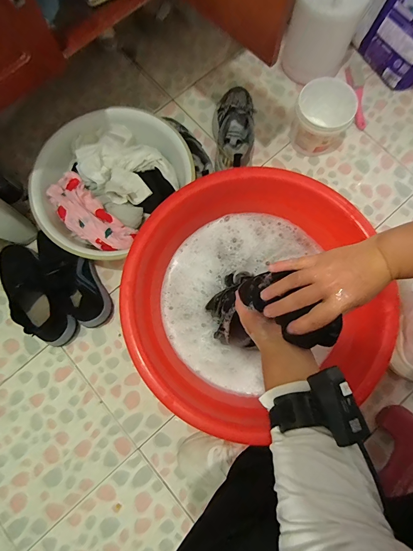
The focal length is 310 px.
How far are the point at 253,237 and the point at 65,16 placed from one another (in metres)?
0.48

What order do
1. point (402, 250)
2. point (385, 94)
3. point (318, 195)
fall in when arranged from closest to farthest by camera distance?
1. point (402, 250)
2. point (318, 195)
3. point (385, 94)

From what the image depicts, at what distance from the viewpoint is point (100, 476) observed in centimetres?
62.7

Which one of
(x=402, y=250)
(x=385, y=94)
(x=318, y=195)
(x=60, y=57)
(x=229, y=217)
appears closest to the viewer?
(x=402, y=250)

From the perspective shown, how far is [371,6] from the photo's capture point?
2.351 ft

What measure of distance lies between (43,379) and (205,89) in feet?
2.62

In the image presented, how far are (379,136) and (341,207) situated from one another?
33.4 cm

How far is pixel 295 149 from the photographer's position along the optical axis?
750 millimetres

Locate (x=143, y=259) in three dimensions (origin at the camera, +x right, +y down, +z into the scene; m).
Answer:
(-0.116, -0.030, 0.569)

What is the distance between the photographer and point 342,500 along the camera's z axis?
272mm

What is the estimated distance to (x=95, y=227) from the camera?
1.953 ft

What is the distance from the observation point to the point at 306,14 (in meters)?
0.63

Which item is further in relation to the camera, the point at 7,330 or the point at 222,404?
the point at 7,330

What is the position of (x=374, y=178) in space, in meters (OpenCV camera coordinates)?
(0.399, -0.231, 0.730)

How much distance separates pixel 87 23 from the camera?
1.592ft

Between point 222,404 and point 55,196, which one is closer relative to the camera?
point 222,404

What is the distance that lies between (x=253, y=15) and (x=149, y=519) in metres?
0.88

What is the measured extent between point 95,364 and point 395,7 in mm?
1018

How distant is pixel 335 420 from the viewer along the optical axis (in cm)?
29.4

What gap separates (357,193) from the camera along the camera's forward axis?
0.72 metres

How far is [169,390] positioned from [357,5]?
819mm

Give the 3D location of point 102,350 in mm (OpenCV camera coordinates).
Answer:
(-231, 166, 679)

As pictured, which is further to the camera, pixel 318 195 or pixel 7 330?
pixel 7 330
